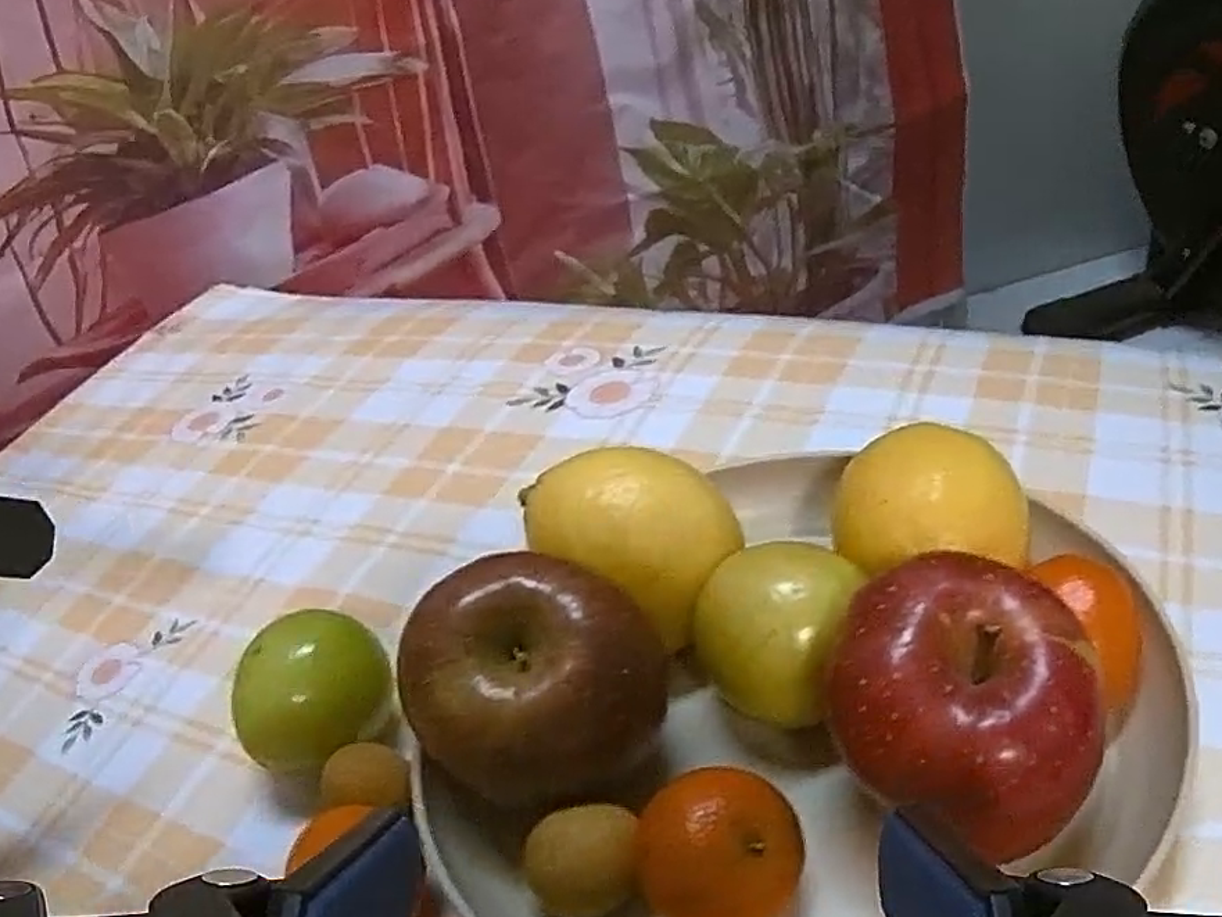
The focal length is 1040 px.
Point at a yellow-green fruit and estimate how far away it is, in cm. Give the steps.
Position in the image: (638, 518)
Opposite edges: (556, 465), (707, 579)
Size in pixels = √((707 − 556)² + (579 − 465)²) = 189 px
Physical size ≈ 5.2 cm
Depth = focal length × physical size ÷ size in pixels = 1040 × 5.2 ÷ 189 = 28.6 cm
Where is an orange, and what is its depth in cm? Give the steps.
Position in the image: (715, 837)
Opposite edges: (637, 853), (803, 853)
Size in pixels = 803 − 637 = 166 px
Physical size ≈ 3.5 cm
Depth = focal length × physical size ÷ size in pixels = 1040 × 3.5 ÷ 166 = 21.9 cm
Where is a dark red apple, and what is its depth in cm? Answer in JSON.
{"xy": [961, 680], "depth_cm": 20.2}
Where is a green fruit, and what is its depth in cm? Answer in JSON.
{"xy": [315, 680], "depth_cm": 26.8}
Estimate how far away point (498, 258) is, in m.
0.778
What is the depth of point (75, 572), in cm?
39.6
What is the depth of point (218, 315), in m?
0.593
